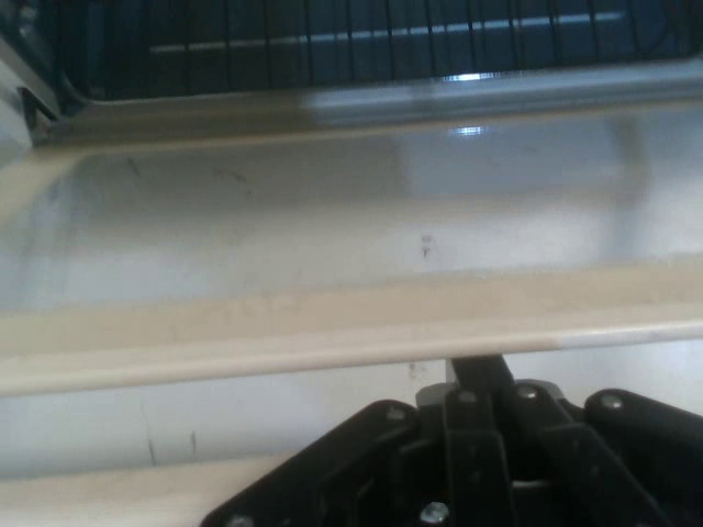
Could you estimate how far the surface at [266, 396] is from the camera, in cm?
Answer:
About 37.9 cm.
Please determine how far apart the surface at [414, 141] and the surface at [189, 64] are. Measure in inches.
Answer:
They're about 5.8 in apart.
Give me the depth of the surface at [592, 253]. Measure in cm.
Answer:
39.9 cm, roughly.
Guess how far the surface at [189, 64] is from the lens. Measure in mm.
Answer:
409 mm.
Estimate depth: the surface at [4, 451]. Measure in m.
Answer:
About 0.369 m.
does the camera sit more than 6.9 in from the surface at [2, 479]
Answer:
Yes.
